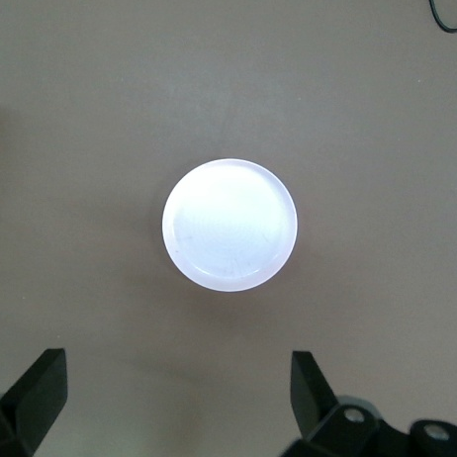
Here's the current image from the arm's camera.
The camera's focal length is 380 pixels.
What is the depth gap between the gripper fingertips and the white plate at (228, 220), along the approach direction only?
37.9cm
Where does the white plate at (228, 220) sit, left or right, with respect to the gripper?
right
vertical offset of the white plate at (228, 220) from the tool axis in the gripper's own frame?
1.8cm up
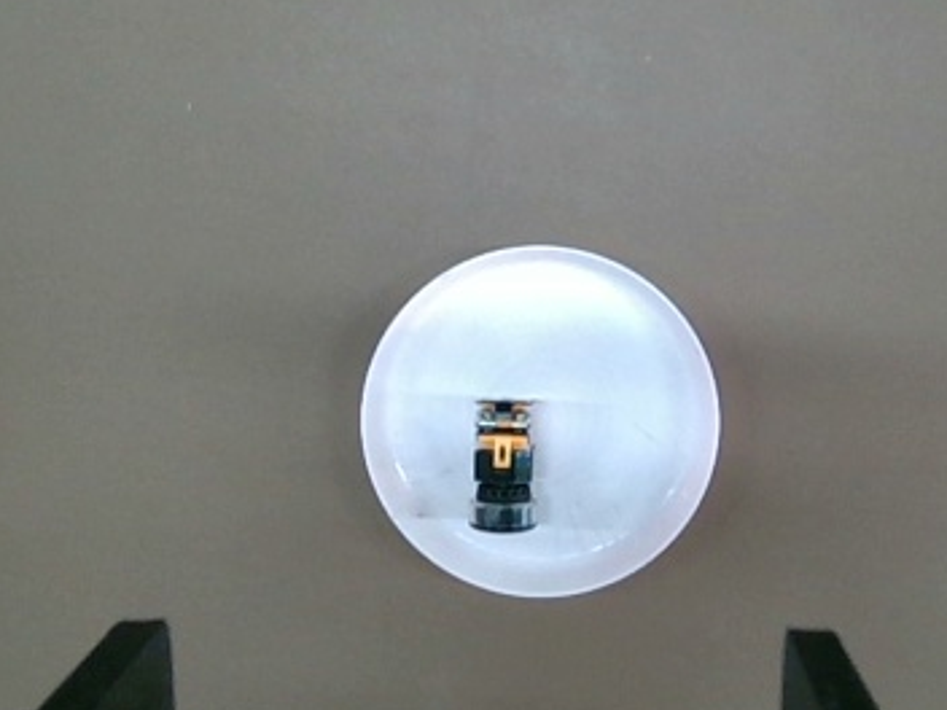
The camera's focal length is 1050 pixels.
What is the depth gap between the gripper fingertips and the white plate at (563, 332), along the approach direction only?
38.2cm
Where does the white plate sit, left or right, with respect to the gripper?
right
